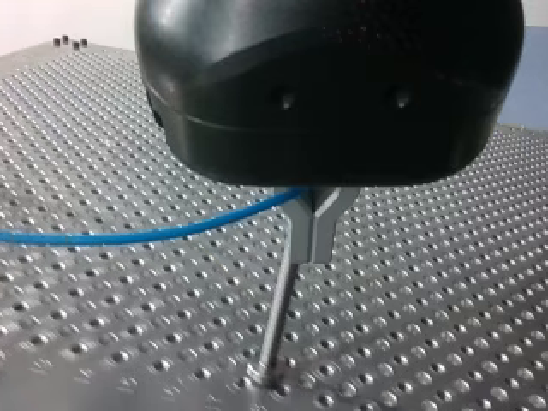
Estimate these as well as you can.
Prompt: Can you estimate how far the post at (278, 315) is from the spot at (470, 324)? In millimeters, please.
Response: 147

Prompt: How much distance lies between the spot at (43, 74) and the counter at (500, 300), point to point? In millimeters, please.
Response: 568

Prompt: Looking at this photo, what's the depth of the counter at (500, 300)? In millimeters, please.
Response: 353

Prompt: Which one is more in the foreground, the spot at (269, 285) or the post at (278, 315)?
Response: post at (278, 315)

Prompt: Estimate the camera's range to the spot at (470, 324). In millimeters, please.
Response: 321

